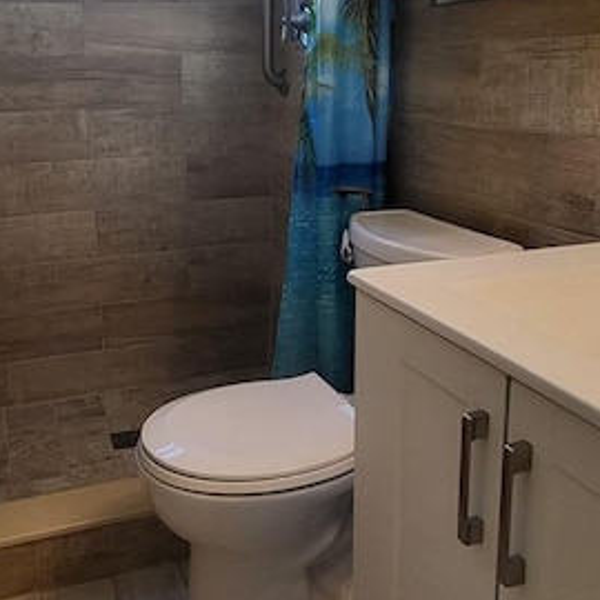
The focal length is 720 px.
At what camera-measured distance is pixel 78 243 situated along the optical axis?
2.42 meters

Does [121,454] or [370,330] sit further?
[121,454]

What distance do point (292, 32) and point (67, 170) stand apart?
0.87 meters

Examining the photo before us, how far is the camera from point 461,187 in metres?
1.62

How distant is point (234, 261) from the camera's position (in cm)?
264

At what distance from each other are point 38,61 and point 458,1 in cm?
136

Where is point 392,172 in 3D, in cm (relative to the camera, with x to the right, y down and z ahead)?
(23, -33, 184)

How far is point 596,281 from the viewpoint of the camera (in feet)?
3.53

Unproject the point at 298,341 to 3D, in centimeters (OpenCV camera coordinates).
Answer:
(-1, 10, 191)

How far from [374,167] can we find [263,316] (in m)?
1.08

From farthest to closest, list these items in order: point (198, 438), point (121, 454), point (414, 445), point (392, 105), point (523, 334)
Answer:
1. point (121, 454)
2. point (392, 105)
3. point (198, 438)
4. point (414, 445)
5. point (523, 334)

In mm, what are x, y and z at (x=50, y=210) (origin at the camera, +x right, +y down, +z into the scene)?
(-854, -310, 2345)

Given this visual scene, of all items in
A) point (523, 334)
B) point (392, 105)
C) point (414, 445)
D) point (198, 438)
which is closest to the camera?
point (523, 334)

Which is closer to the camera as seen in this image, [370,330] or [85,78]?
[370,330]

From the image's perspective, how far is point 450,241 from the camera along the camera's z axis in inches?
58.6

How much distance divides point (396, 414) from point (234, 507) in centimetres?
49

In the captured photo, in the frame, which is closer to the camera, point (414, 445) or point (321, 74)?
point (414, 445)

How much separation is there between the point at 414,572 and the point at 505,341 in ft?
1.26

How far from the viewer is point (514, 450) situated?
79cm

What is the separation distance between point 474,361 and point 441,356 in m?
0.06

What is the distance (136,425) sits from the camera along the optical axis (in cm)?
239

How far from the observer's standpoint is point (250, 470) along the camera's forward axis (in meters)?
1.37

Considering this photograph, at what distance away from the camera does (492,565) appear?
0.86 metres
